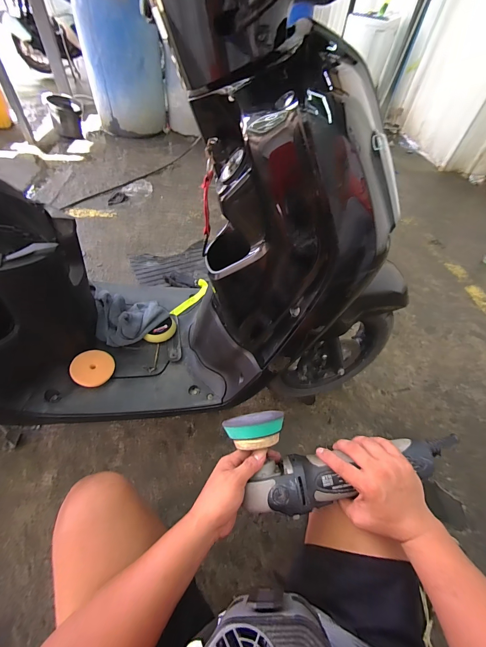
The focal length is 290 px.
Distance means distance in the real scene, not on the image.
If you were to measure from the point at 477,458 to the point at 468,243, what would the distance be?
4.311 ft

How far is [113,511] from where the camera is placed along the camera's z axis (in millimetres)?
386

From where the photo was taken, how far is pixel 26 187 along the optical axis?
5.786 feet

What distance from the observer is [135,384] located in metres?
0.680

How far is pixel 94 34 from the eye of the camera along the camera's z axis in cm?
193.0

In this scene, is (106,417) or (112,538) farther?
(106,417)

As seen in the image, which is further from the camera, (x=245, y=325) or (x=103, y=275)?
(x=103, y=275)

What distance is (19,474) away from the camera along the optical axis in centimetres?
78.1

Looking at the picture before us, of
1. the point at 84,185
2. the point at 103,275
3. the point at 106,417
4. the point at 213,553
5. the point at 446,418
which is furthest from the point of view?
the point at 84,185

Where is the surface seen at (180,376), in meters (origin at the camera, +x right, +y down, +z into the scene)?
(-0.154, 0.132, 0.710)

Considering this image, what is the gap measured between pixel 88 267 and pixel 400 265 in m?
1.542

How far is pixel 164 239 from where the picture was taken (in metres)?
1.554

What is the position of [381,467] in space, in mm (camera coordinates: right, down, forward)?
(186, 193, 385)

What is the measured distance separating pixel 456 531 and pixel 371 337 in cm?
60.5

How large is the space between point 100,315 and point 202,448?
1.645 feet

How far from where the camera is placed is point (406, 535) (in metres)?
0.362

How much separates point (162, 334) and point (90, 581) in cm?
50.2

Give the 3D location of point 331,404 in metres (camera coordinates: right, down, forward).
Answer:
(0.317, 0.289, 1.031)

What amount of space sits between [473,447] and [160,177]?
2246mm

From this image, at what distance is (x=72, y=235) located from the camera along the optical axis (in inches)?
22.96

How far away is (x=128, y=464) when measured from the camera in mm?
847

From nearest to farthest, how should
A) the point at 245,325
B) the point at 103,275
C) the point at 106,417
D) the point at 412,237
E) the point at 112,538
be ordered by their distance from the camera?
the point at 112,538, the point at 245,325, the point at 106,417, the point at 103,275, the point at 412,237

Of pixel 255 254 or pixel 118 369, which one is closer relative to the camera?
pixel 255 254
